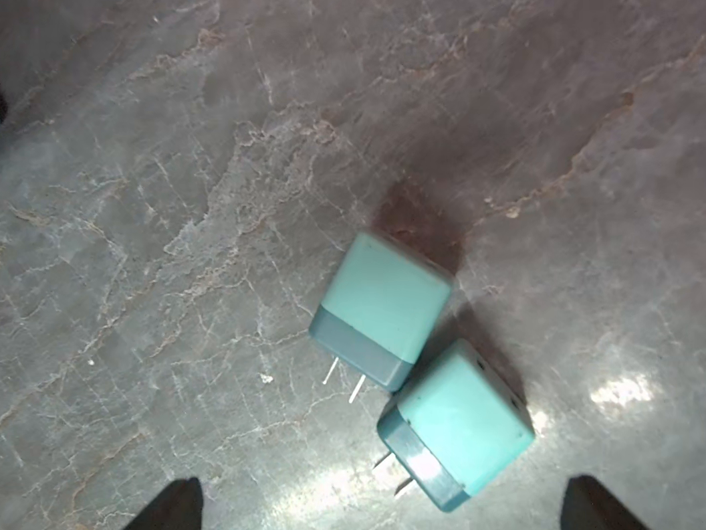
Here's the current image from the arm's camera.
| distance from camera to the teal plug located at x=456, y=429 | 163mm |
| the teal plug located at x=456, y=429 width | 48mm |
